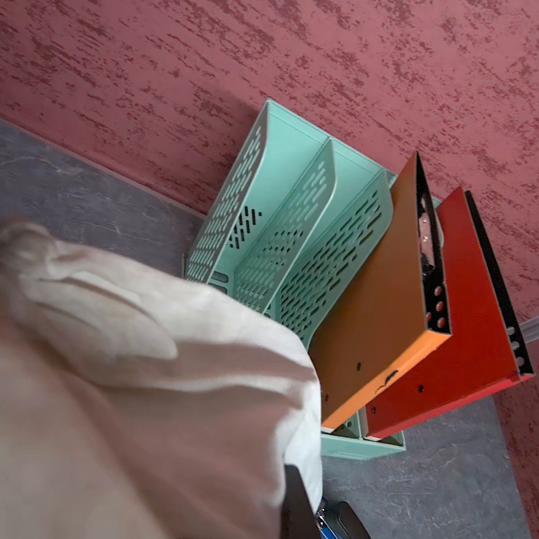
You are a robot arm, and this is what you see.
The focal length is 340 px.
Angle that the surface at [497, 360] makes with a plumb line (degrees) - 9°
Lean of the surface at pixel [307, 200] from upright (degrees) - 1°
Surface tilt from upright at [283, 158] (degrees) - 1°
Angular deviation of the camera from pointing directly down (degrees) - 45°
